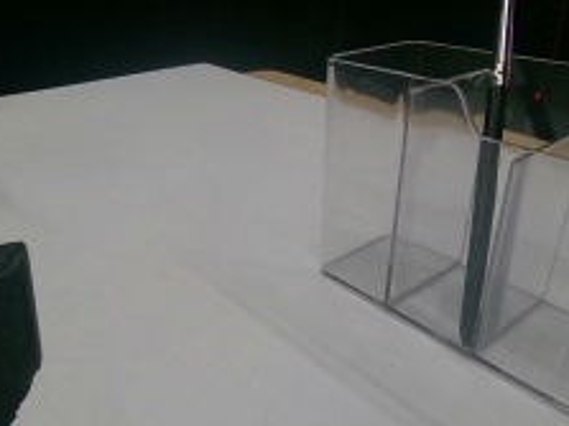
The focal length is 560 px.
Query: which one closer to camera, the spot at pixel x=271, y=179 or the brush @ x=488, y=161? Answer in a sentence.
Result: Weighing the spot at pixel x=271, y=179 against the brush @ x=488, y=161 for camera distance, the nearer is the brush @ x=488, y=161.
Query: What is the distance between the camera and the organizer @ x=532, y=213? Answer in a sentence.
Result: Relative to the camera, the organizer @ x=532, y=213 sits at a depth of 7.0 inches.
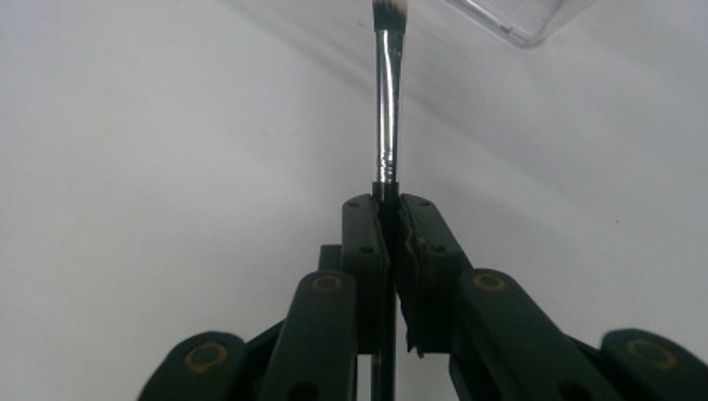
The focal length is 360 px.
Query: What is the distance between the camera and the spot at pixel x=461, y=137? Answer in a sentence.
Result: Relative to the camera, the spot at pixel x=461, y=137 sits at a depth of 5.5 inches.
